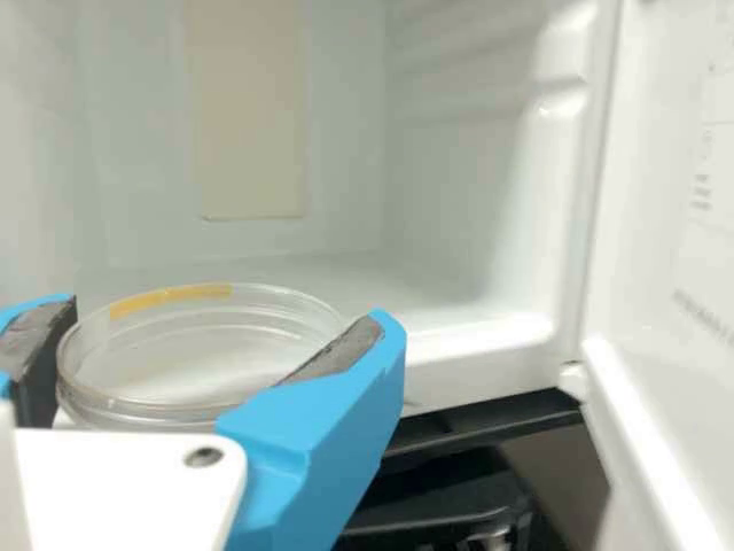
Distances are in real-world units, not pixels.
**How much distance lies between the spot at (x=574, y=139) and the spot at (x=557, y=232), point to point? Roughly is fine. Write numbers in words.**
Five centimetres.

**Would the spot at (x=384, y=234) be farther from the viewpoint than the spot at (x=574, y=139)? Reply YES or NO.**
YES.

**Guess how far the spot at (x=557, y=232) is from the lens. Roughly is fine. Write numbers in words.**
Thirty centimetres.

